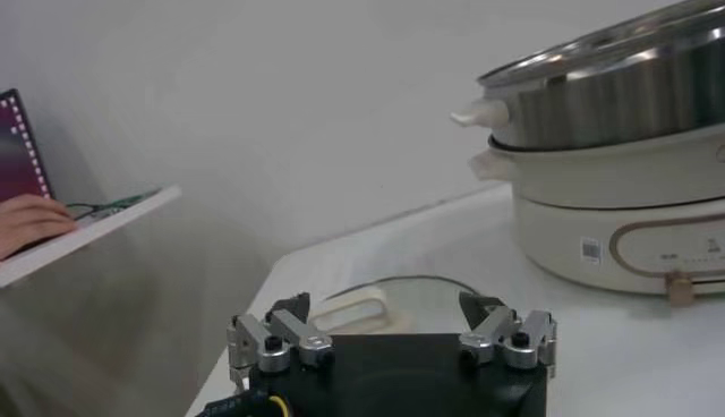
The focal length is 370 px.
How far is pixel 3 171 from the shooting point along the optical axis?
2.276ft

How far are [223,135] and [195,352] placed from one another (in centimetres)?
53.2

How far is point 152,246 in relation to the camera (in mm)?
803

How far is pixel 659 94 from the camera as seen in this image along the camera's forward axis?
10.18 inches

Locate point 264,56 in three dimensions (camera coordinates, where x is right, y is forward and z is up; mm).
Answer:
(-183, 666, 280)

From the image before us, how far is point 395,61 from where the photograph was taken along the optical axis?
0.656 meters

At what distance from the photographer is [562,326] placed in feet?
1.082

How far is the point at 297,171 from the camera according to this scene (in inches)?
28.80

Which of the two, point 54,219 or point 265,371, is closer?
point 265,371

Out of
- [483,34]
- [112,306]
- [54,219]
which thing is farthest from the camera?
[112,306]

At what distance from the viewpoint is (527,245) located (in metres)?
0.424

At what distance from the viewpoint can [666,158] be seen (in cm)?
27.2

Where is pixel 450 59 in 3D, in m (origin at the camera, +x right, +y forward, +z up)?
(0.148, 0.650, 0.267)

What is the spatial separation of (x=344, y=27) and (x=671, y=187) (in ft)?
1.782

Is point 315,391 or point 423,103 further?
point 423,103

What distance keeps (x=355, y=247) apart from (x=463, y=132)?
0.293 metres

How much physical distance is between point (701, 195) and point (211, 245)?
784 millimetres

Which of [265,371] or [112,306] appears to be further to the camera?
[112,306]

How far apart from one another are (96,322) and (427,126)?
88.4 cm

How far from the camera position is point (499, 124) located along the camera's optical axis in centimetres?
36.9

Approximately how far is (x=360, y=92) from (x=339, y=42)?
9.2 cm

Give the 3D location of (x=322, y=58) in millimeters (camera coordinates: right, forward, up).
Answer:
(-78, 662, 274)

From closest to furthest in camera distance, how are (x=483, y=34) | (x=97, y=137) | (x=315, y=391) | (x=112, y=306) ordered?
(x=315, y=391)
(x=483, y=34)
(x=97, y=137)
(x=112, y=306)
